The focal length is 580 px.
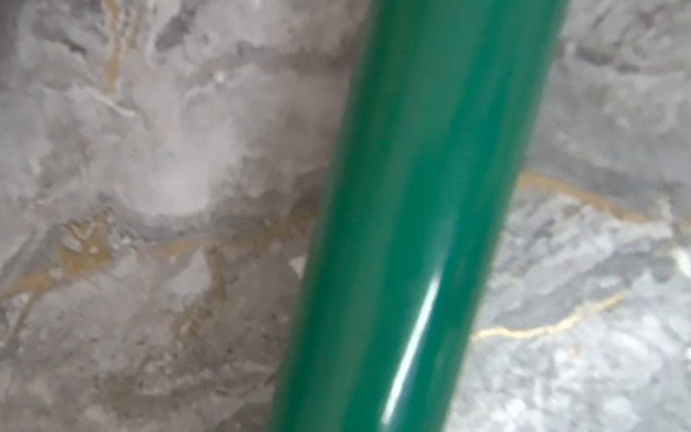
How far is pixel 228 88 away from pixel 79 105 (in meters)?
0.02

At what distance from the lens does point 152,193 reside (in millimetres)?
83

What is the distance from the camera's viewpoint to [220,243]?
3.35 inches

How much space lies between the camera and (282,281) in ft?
0.28

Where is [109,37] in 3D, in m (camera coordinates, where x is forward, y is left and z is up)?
(0.081, 0.034, 0.023)

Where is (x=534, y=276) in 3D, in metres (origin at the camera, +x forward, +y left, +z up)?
(0.092, -0.028, -0.009)

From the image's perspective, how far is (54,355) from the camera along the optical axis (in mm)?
82

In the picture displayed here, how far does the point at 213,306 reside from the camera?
0.280ft

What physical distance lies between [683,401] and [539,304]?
2.8 cm

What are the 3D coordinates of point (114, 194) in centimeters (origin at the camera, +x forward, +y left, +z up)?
(8.2, 3.4, 0.3)

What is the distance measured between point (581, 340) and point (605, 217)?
0.70 inches

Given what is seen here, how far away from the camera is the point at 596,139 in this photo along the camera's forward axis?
0.09 metres

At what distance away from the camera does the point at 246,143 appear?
85 millimetres

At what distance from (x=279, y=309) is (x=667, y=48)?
0.215ft

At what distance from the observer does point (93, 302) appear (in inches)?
3.26

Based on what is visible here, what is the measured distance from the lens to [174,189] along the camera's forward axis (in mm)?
84

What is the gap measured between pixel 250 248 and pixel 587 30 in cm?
5.6
